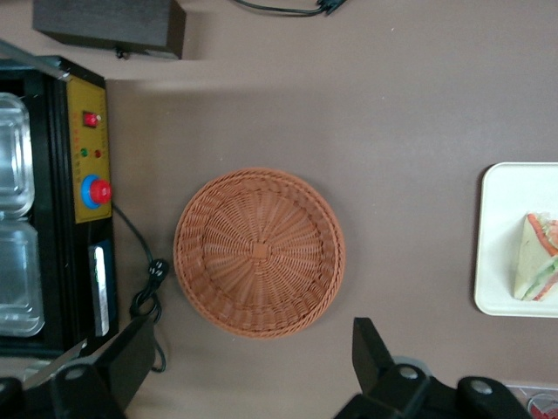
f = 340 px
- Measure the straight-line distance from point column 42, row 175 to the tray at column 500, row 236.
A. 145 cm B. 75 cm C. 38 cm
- B
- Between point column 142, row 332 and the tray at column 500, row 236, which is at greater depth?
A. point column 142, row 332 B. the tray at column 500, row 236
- B
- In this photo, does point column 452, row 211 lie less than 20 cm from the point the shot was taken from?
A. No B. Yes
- A
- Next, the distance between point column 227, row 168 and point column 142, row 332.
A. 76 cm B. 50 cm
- B
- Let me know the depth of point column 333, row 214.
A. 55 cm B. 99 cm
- A
